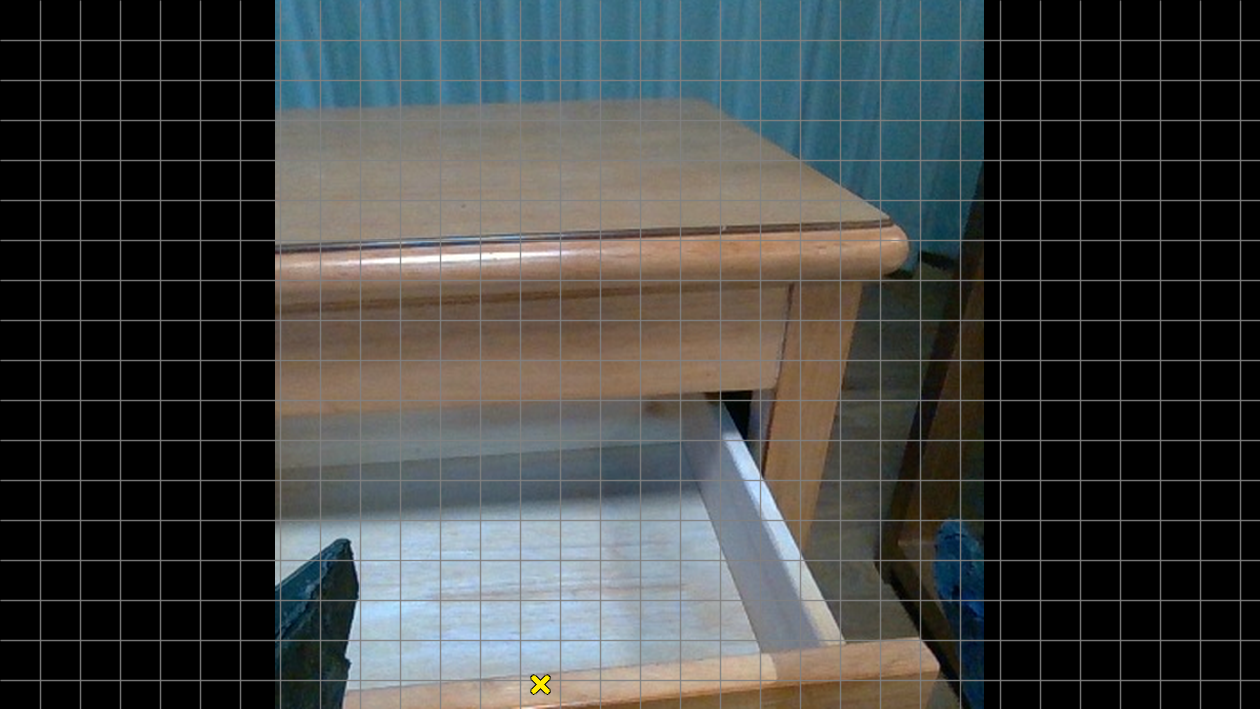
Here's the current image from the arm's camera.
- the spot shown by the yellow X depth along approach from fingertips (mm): 81
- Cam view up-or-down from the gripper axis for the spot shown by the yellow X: down
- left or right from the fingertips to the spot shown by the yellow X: left
